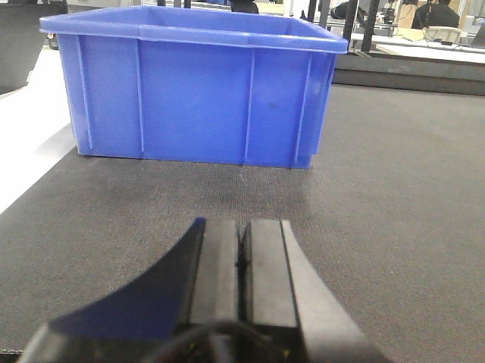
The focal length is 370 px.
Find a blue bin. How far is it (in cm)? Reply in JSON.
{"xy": [169, 83], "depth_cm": 45.4}
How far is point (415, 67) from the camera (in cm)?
102.6
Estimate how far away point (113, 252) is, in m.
0.326
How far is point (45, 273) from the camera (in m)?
0.299
